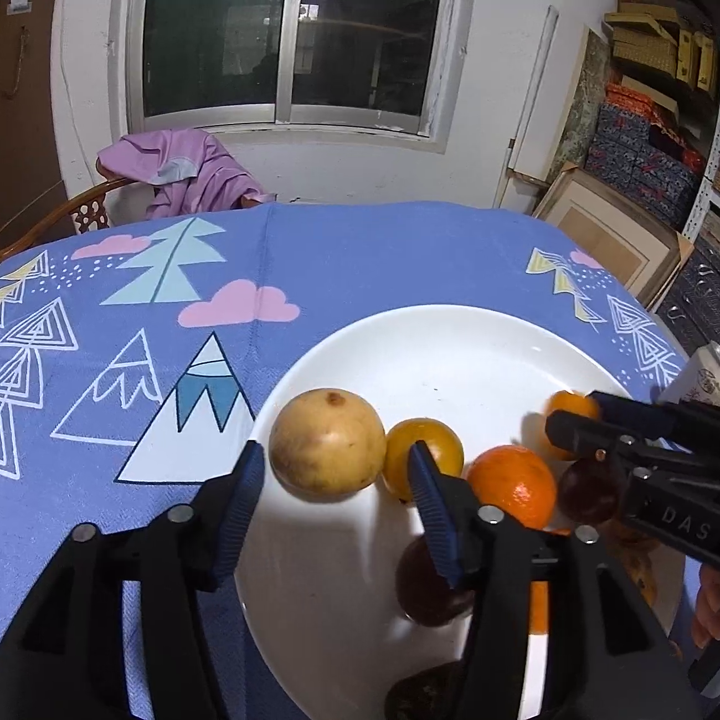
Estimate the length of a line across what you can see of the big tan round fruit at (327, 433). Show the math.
True span: about 3.7 cm
Edges: (327, 388), (327, 495)
Apparent span = 495 - 388 = 107 px
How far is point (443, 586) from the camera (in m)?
0.090
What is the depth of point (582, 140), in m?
0.922
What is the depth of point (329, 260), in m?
0.284
